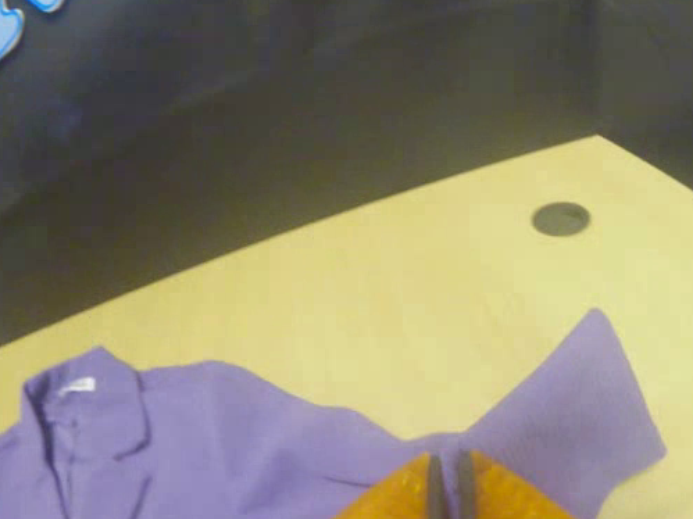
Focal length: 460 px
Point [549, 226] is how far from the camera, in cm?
Looks like 35.1cm.
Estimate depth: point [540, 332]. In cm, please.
That's 26.7cm.
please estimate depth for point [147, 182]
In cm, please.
45.1cm.
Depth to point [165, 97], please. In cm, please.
Approximately 39.5cm.
